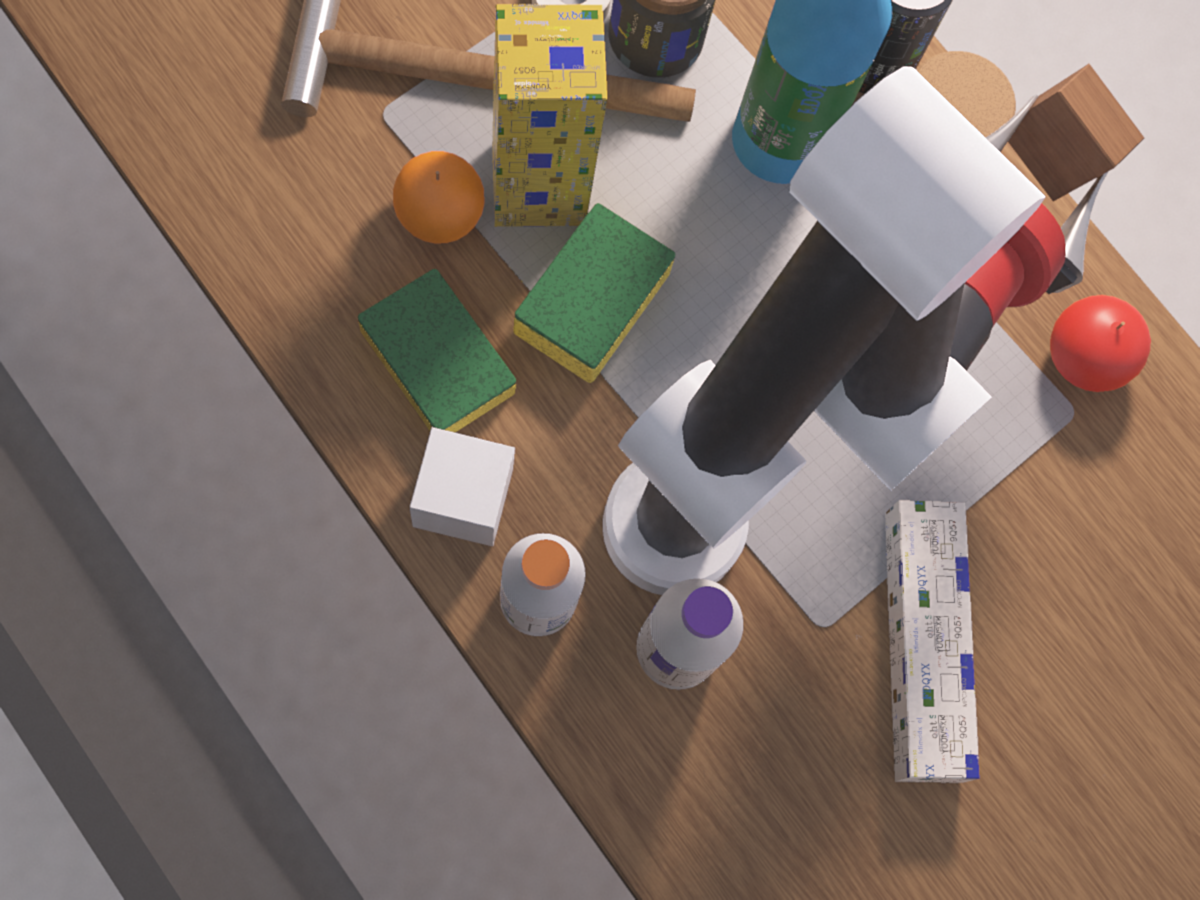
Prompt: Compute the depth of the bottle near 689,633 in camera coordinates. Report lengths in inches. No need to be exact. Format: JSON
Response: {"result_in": 38}

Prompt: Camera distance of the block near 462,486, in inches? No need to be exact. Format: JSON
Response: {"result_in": 41}

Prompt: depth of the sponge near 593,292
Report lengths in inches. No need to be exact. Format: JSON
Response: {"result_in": 44}

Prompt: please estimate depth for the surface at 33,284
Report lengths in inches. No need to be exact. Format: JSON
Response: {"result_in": 78}

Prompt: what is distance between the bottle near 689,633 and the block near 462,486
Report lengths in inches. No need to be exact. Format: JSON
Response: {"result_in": 8}

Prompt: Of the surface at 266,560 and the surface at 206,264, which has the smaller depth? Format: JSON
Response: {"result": "surface at 206,264"}

